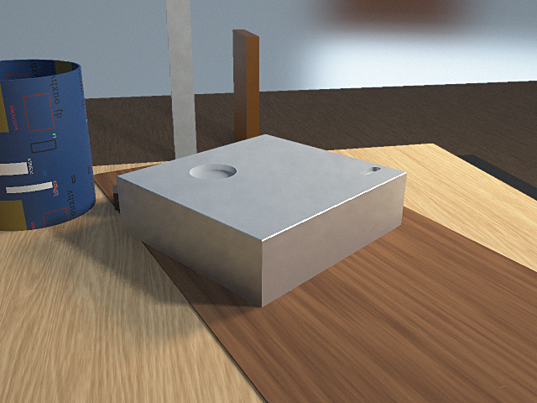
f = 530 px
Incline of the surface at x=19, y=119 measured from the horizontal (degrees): 89
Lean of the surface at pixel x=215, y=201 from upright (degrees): 90
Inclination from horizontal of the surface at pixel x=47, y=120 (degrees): 90
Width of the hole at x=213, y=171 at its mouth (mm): 39
